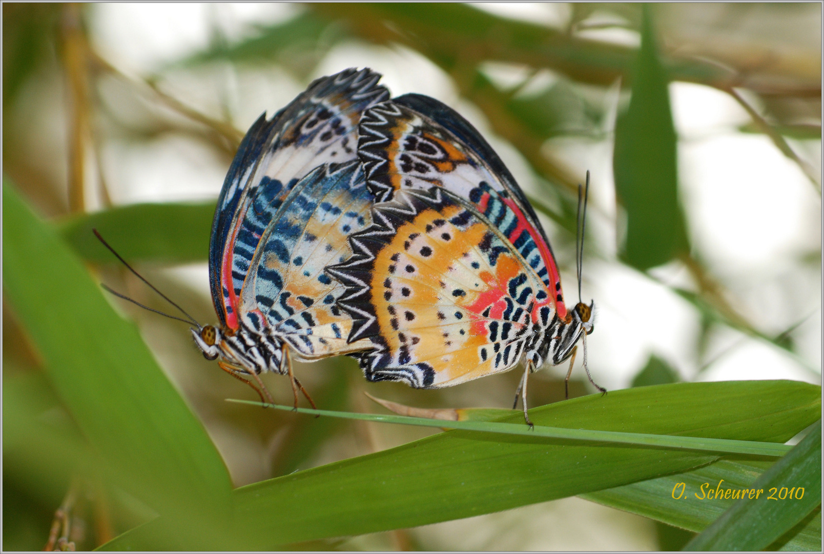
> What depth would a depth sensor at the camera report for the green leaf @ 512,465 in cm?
9
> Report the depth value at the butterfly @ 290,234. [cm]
12
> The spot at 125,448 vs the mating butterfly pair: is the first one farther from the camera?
no
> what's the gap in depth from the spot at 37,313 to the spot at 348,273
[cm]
4
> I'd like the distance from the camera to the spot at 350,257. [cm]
12
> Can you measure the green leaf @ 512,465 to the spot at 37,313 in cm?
6
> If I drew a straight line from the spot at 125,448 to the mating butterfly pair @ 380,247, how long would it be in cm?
5
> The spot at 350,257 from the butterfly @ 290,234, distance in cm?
1
